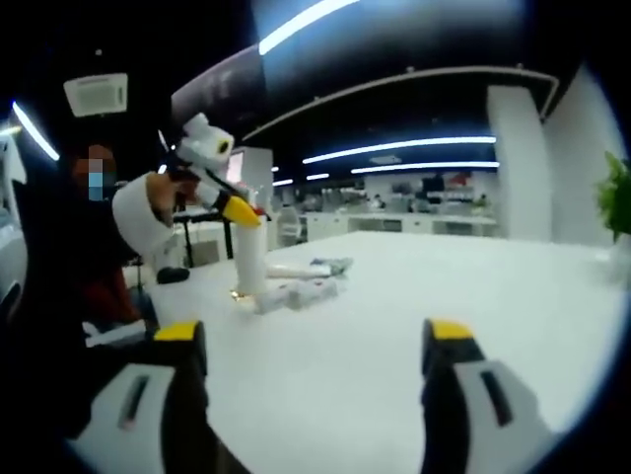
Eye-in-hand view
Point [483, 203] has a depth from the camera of 3.8 meters.
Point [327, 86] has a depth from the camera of 2.5 meters.
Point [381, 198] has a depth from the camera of 4.9 meters.
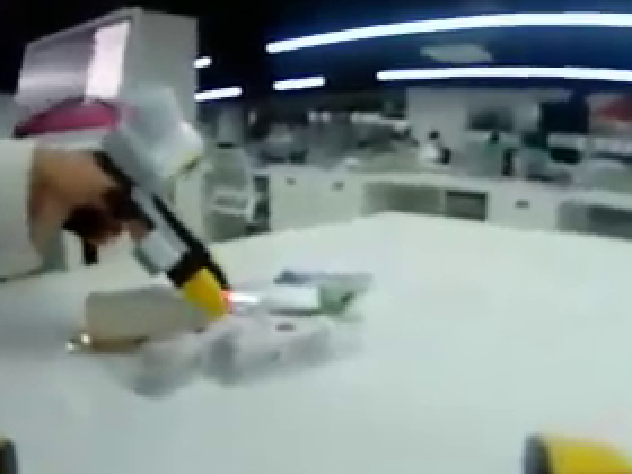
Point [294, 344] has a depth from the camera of 0.3 meters.
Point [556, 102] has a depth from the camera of 4.5 meters.
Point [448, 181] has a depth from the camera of 2.8 meters.
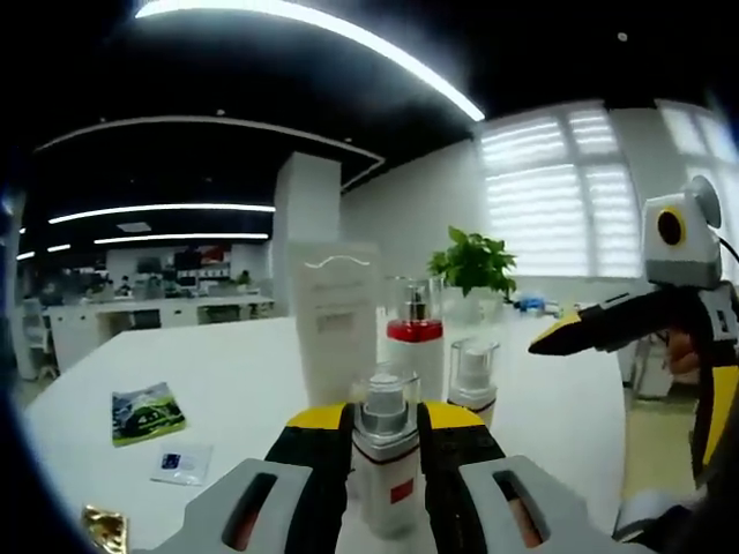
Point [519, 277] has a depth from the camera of 2.1 meters.
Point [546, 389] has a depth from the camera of 0.3 meters.
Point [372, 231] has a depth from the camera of 3.7 meters.
